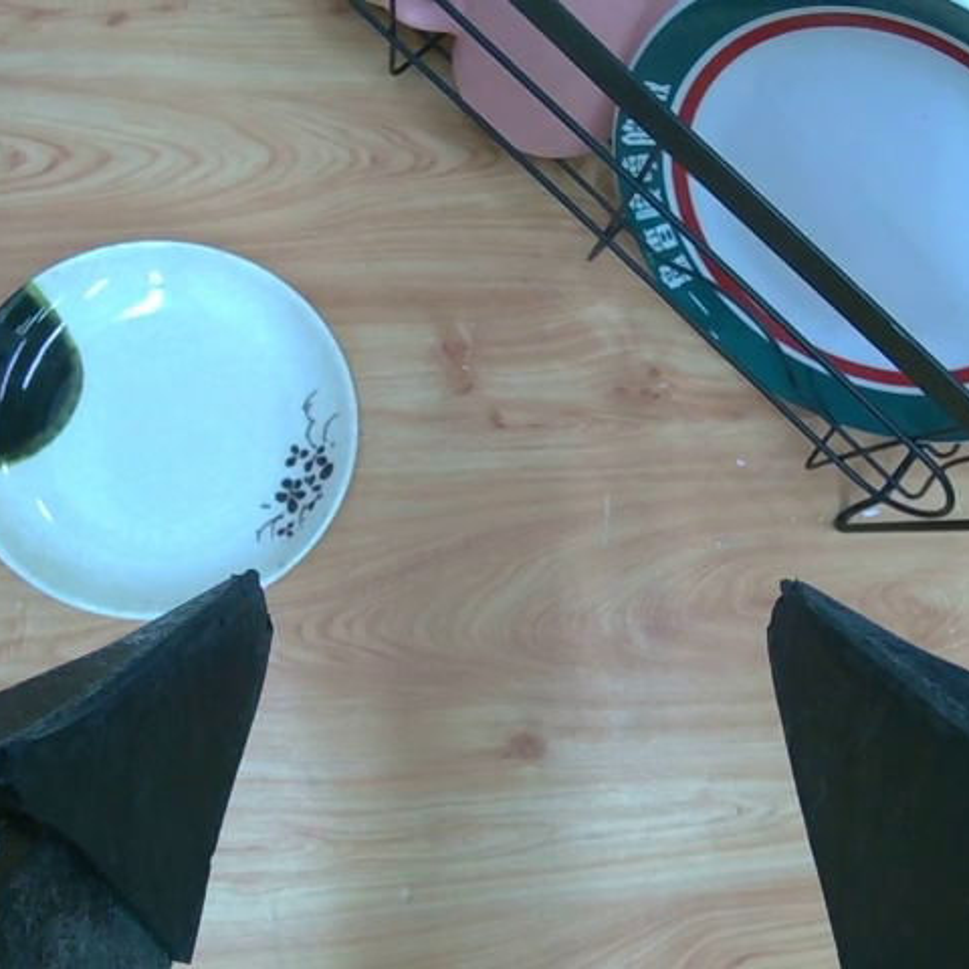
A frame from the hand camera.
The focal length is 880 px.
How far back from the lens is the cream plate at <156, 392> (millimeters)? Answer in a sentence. Its depth is about 355 mm.
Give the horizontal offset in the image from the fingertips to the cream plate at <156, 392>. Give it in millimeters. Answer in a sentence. It comes to 151 mm left.
